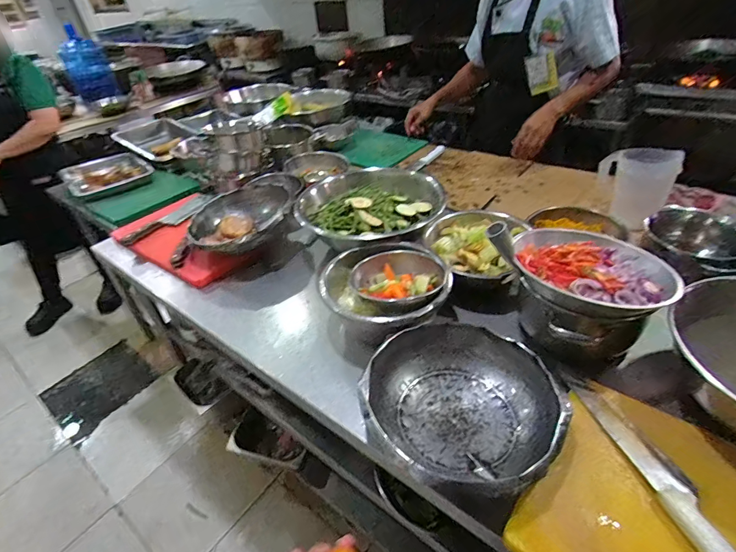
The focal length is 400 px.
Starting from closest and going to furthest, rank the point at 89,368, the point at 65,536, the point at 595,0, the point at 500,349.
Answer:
the point at 500,349
the point at 595,0
the point at 65,536
the point at 89,368

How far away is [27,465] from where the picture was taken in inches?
63.62

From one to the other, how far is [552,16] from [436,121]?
1.482 m

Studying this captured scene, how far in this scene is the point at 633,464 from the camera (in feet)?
1.794

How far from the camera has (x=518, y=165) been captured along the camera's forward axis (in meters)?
1.364

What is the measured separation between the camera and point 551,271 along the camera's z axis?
0.686 meters

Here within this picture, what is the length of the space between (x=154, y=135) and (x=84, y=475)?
1412 millimetres

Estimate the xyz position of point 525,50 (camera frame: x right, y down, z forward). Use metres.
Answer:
(0.495, -0.709, 1.256)

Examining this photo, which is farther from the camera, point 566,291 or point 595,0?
point 595,0

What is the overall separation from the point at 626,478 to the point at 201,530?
4.494 feet

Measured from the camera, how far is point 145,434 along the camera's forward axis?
1687 millimetres

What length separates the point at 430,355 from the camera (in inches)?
28.23

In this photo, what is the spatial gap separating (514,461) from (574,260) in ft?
1.190

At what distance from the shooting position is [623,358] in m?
0.740

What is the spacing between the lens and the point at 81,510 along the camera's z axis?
1432mm

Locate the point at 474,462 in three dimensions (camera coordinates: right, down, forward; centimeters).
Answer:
(15.5, 27.1, 58.0)

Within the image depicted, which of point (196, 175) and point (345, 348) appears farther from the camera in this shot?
point (196, 175)

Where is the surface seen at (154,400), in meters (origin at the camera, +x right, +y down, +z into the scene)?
(-0.961, 0.561, 1.795)

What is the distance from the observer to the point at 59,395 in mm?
1922

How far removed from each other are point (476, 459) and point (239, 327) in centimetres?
53.6

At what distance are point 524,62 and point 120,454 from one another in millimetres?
2082

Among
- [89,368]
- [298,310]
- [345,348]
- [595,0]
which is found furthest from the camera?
[89,368]

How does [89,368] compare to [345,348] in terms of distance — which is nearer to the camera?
[345,348]
